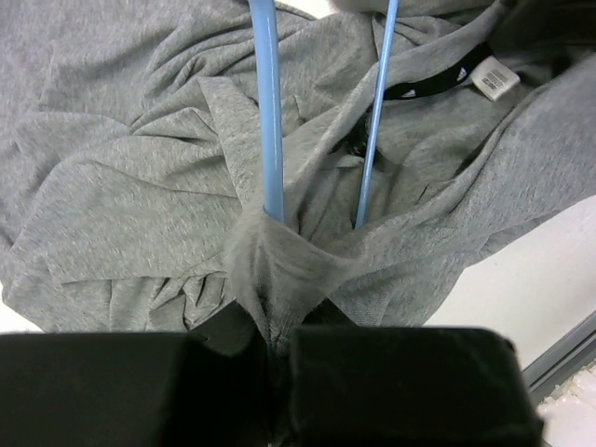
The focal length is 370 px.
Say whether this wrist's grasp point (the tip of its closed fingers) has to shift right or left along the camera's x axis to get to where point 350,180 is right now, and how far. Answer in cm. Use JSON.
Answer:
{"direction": "right", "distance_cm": 3.3}

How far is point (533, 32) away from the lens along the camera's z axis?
0.535 feet

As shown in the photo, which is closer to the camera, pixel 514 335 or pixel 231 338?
pixel 231 338

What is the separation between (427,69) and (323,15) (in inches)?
3.86

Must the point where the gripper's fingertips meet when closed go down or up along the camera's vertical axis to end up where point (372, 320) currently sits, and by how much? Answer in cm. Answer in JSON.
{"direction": "down", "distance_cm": 2.5}

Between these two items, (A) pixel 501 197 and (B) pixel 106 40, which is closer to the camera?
(A) pixel 501 197

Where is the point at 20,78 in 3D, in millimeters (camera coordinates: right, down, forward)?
(-226, -121, 290)

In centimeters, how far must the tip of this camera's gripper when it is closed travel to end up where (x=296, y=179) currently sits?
4.0

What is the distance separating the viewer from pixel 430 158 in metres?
0.192

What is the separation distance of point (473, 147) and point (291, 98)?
0.393 feet

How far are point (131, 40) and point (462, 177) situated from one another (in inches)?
9.45

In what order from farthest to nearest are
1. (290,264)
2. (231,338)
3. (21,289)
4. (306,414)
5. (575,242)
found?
1. (21,289)
2. (575,242)
3. (290,264)
4. (231,338)
5. (306,414)

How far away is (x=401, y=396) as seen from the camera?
3.1cm

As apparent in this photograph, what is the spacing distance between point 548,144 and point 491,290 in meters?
0.123

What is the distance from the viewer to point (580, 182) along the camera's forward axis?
0.575 ft

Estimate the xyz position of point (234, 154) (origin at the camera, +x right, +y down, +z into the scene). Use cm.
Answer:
(-3.3, -3.7, 18.3)

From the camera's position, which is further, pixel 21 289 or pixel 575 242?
pixel 21 289

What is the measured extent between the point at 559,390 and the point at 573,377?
13mm

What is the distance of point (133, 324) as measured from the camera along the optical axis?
12.41 inches

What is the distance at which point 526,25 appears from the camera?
0.527ft

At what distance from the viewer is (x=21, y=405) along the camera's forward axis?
1.20 inches

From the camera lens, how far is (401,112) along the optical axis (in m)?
0.200

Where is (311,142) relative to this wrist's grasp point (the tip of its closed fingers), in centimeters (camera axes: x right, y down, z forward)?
(1.1, -5.6, 2.1)

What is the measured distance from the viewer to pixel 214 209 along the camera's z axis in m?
0.255

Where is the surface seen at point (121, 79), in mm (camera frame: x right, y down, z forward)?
(-134, -111, 269)

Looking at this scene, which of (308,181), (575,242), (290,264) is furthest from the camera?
(575,242)

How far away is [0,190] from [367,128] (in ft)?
1.060
